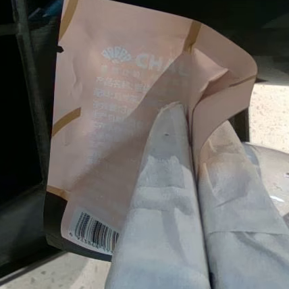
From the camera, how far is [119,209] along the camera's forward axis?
141mm

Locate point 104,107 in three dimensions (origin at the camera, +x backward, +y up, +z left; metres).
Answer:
(-0.137, 0.012, 0.012)

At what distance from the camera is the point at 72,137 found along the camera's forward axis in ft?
0.465

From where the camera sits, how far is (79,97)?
0.458 ft

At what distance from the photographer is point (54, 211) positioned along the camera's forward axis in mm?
154

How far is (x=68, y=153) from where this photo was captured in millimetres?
144

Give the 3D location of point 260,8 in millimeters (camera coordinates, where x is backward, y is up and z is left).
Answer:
(-216, 67, -57)

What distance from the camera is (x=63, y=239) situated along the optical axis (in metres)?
0.158

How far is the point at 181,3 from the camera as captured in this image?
24.8 cm

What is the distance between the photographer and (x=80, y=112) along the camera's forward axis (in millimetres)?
140

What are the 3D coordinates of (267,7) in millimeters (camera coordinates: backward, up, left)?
(-213, 67, -60)

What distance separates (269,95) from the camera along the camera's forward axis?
480mm
